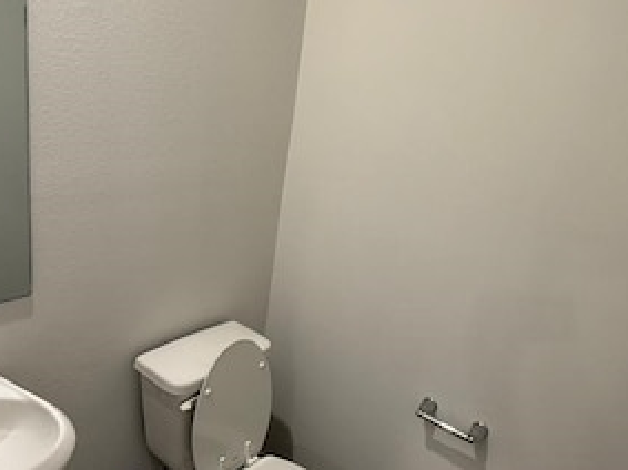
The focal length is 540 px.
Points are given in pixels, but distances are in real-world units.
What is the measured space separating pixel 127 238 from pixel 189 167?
265 millimetres

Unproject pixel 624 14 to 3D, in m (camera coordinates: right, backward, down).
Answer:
(0.64, -1.25, -0.47)

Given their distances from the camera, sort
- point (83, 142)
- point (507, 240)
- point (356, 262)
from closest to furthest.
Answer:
point (83, 142) → point (507, 240) → point (356, 262)

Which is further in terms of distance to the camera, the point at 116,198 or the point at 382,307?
the point at 382,307

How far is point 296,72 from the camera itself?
1733 mm

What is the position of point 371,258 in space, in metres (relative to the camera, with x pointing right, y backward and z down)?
(0.16, -1.68, 0.07)

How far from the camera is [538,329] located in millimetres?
1443

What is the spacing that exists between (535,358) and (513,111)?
24.6 inches

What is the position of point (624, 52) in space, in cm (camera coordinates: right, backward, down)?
(65, -126, -39)

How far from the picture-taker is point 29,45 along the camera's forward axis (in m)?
1.08

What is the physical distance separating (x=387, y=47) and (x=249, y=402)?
1122mm

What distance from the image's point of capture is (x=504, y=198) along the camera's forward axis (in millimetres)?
1439

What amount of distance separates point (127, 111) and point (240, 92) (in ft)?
1.25

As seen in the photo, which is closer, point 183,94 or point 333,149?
point 183,94

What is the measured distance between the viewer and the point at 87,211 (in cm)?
127

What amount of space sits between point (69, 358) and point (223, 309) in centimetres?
54

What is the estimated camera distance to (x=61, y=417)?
1055 millimetres

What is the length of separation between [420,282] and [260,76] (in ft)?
2.52

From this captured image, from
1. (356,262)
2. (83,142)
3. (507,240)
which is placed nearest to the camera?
(83,142)

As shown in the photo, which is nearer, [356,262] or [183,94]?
[183,94]

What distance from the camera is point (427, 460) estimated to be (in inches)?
66.1

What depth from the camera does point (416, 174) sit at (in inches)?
61.4

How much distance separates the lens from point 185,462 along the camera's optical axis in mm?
1532
